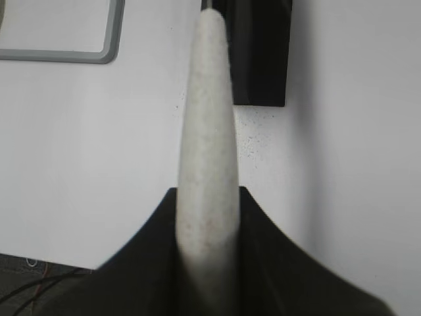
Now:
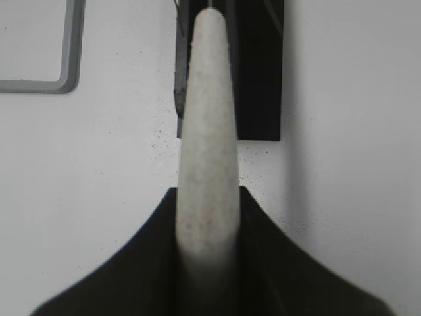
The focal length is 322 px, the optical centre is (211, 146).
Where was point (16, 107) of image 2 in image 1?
[65, 73]
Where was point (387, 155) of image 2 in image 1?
[376, 120]
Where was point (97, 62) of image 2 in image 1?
[134, 38]
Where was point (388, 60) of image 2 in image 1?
[381, 41]
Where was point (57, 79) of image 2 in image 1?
[101, 50]
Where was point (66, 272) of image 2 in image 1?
[99, 211]
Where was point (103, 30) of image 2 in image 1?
[141, 11]
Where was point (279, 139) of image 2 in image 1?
[284, 105]
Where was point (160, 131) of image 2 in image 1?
[183, 96]
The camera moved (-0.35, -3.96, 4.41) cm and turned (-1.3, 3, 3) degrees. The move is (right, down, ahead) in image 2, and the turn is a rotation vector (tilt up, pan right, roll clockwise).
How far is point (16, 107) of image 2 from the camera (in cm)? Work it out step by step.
In image 1: (65, 73)
Lens distortion: small
Corrected for the turn = (65, 73) rotated by (1.3, -3, -3) degrees = (39, 72)
Disparity in y = 72 - 107 = -35 px
Pixels from centre = 72 - 146 = -74 px
Depth = (focal length * move down - pixels from centre * move ahead) / disparity = (322 * (-3.96) - (-74) * 4.41) / (-35) = (-1275.12 - (-326.34)) / (-35) = -948.78 / (-35) = 27.1 cm
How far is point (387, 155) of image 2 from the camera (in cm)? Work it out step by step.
In image 1: (376, 120)
Lens distortion: small
Corrected for the turn = (376, 120) rotated by (1.3, -3, -3) degrees = (354, 105)
Disparity in y = 105 - 155 = -50 px
Pixels from centre = 105 - 146 = -41 px
Depth = (focal length * move down - pixels from centre * move ahead) / disparity = (322 * (-3.96) - (-41) * 4.41) / (-50) = (-1275.12 - (-180.81)) / (-50) = -1094.31 / (-50) = 21.9 cm
